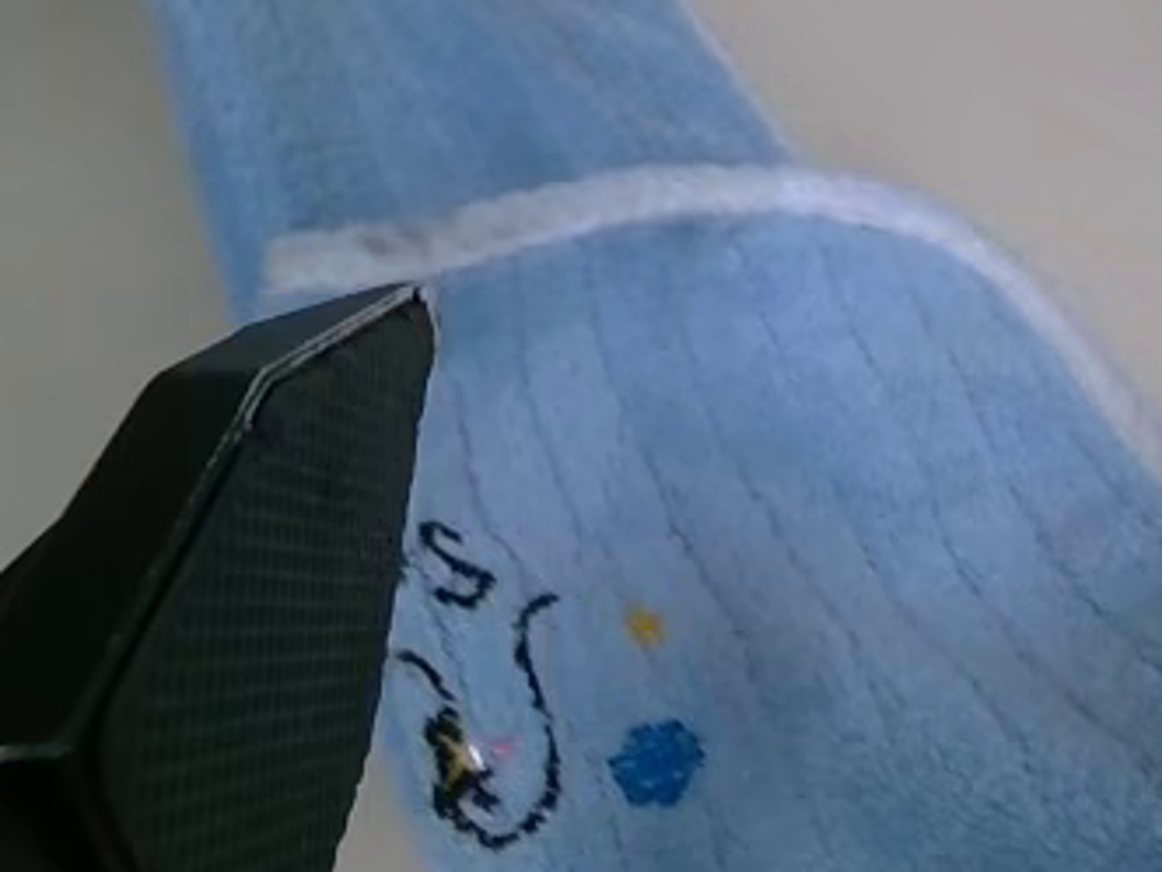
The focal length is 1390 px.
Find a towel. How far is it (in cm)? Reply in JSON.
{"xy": [841, 555], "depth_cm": 19.7}
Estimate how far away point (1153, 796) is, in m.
0.17
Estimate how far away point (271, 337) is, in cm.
8.3
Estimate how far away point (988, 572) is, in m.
0.20
